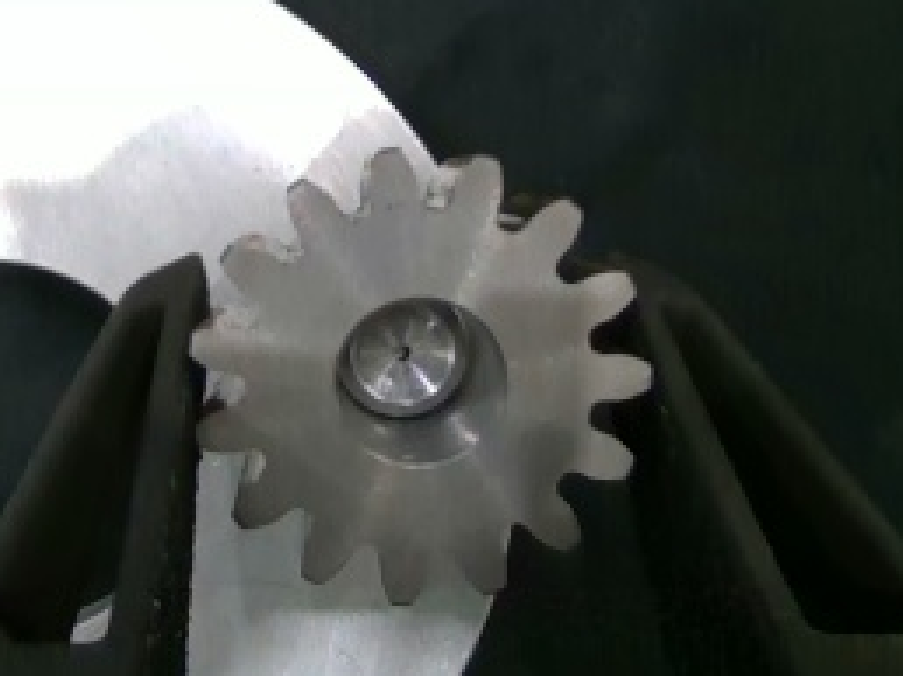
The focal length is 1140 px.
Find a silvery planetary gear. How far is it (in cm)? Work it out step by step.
Location: (414, 362)
Endpoints: (221, 390), (637, 357)
Span in pixels = sqrt((637 - 221)^2 + (390 - 357)^2) = 417 px
Actual span: about 3.7 cm
Distance from the camera = focal length * actual span / span in pixels = 1140 * 3.7 / 417 = 10.1 cm
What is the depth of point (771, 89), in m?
0.15
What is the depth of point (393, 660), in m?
0.15
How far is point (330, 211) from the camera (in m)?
0.10
